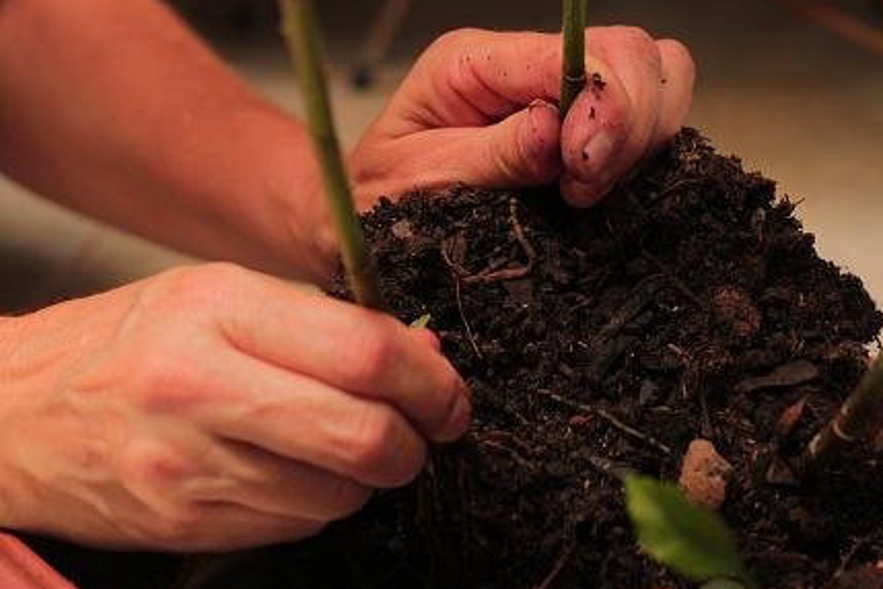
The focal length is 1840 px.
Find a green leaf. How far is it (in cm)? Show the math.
Position in the image: (682, 532)
Edge pixels: (626, 487), (754, 587)
Size in the image = √((754 - 626)² + (587 - 487)²) = 162 px
Real size ≈ 5.0 cm
Depth = focal length × real size / size in the image = 1840 × 5.0 / 162 = 56.8 cm
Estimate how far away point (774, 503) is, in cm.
64.9
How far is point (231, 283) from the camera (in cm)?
61.2
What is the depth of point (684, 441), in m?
0.668
